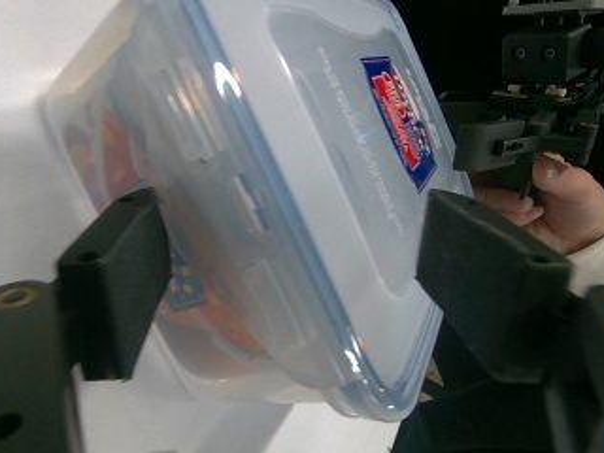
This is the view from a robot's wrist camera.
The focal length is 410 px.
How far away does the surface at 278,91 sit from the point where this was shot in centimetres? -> It's roughly 8.8 centimeters from the lens.
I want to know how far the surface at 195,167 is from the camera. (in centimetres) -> About 7.9 centimeters.
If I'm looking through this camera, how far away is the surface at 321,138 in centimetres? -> I'd estimate 9.8 centimeters.
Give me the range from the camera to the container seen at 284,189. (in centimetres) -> Roughly 7.8 centimeters.
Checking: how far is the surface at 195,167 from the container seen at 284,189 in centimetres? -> It's about 1.8 centimeters.
